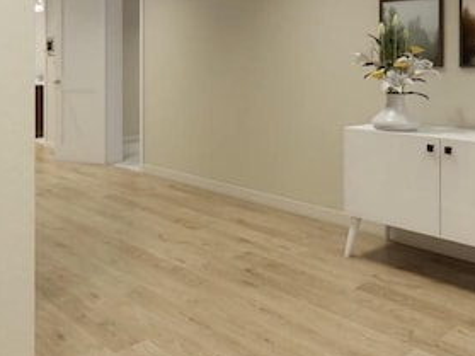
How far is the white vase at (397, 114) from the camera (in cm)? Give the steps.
Edge pixels: (370, 123), (417, 123)
True size ≈ 25.3 cm
Apparent size = 417 - 370 = 47 px
Focal length ≈ 620 px
Distance from the camera = focal length × true size / apparent size = 620 × 25.3 / 47 = 333.7 cm
